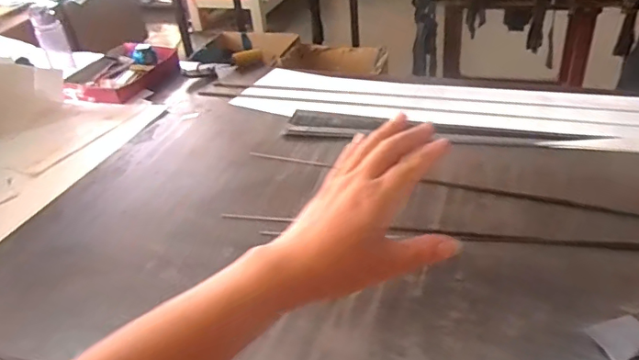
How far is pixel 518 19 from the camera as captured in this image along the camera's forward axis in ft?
8.166

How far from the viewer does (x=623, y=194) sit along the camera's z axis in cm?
105.9

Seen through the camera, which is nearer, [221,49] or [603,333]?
[603,333]

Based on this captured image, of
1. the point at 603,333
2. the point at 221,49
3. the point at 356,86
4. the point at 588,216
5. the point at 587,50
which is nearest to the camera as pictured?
the point at 603,333

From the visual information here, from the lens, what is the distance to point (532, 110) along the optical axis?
49.12 inches

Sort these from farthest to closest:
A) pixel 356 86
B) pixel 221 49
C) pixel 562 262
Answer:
pixel 221 49 > pixel 356 86 > pixel 562 262

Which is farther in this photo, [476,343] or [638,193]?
[638,193]

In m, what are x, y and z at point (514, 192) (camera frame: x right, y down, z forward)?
(0.395, 0.024, 1.043)

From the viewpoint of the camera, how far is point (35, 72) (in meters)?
1.631

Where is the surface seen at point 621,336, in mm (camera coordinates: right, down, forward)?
(419, 217, 717)

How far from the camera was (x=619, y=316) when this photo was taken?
756mm

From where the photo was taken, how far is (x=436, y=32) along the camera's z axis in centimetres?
210.6

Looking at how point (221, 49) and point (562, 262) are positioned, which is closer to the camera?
point (562, 262)

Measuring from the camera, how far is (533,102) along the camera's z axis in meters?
1.265

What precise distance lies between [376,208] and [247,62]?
54.85 inches

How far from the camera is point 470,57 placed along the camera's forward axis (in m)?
2.596

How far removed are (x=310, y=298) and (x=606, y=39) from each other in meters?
2.041

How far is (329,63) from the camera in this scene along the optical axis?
2398 millimetres

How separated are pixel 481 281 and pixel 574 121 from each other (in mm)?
579

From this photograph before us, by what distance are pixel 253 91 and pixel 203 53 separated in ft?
3.591

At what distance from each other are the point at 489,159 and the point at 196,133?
82.4 cm

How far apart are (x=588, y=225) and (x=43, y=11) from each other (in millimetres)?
1676

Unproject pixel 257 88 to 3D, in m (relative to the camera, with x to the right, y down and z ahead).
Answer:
(-0.186, -0.276, 1.561)
